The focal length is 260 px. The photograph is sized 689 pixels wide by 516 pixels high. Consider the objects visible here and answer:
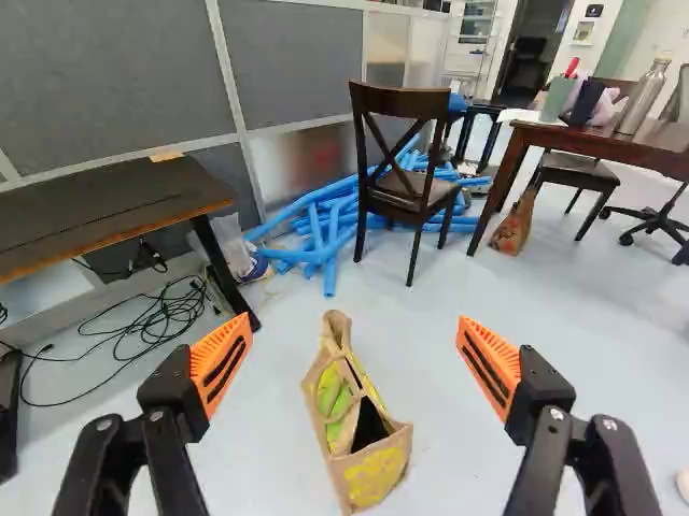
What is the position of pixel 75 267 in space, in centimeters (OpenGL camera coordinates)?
(-122.3, 0.2, -111.1)

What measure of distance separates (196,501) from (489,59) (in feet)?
27.432

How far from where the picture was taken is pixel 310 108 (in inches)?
58.12

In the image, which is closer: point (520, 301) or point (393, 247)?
point (520, 301)

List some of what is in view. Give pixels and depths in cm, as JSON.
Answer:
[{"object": "yellow-and-tan fabric bag", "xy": [371, 468], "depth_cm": 62.9}]

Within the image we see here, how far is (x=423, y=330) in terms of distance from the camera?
120.8cm

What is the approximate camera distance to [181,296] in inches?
53.40

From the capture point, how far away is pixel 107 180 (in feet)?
2.934

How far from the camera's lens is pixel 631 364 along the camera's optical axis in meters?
1.078

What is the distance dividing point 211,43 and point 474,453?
1.843 m

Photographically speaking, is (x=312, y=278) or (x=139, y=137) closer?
(x=139, y=137)

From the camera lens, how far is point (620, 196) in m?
2.366

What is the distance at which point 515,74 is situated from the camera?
19.047 ft

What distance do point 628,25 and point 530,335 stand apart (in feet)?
21.799

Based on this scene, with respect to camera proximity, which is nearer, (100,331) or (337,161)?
(100,331)

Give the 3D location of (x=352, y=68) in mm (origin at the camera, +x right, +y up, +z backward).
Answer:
(-7, 1188, -1527)

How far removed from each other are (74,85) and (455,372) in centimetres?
176.5

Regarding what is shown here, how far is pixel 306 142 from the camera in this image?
1568mm
